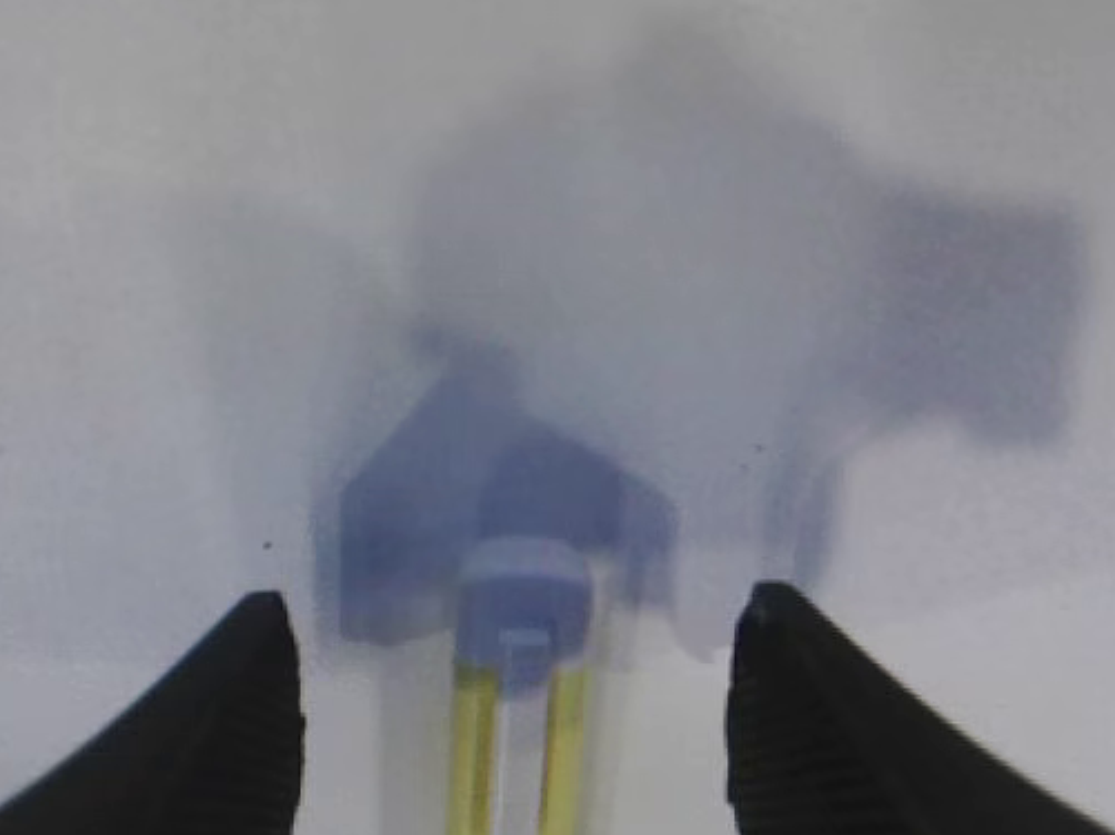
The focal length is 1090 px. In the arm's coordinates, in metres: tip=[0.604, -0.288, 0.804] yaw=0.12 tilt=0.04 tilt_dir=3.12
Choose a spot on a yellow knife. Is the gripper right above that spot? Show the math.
Yellow knife: pixel (526, 811)
Going straight down, the gripper lands at: (505, 618)
Offset right in the image ≈ 0.002 m
Offset up in the image ≈ -0.022 m
Image right, in the arm's axes = (cos(yaw), sin(yaw)) = (cos(0.12), sin(0.12)) = (0.993, 0.120)
Image up, in the arm's axes = (-sin(yaw), cos(yaw)) = (-0.120, 0.993)
Move = offset right · image right + offset up · image up = 0.002 · (0.993, 0.120) + (-0.022) · (-0.120, 0.993) = (0.005, -0.022) m
Goal = tip + move = (0.604, -0.288) + (0.005, -0.022) = (0.609, -0.310) m
Length of the move = √(0.005² + (-0.022)²) = 0.023 m
Lined up (within 0.02 m)? 0.023 ≥ 0.02, so no
